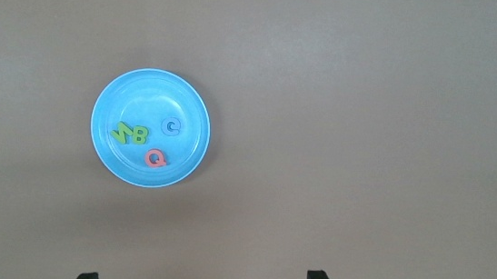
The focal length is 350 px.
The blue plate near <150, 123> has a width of 19.5 centimetres.
